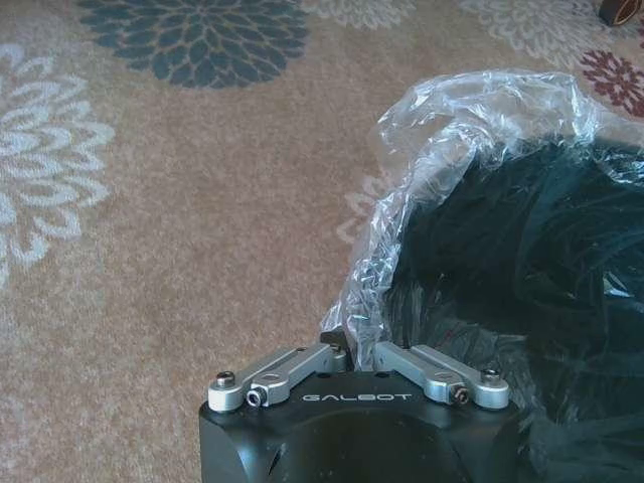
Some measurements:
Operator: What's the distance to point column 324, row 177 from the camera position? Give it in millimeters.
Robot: 583
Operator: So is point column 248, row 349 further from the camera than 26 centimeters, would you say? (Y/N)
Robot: Y
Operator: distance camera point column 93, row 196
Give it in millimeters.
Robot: 487
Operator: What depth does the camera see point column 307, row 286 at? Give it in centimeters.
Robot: 50.0
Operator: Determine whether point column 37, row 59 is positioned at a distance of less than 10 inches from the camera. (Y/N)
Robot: N
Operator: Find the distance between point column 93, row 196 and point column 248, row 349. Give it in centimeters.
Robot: 27.1
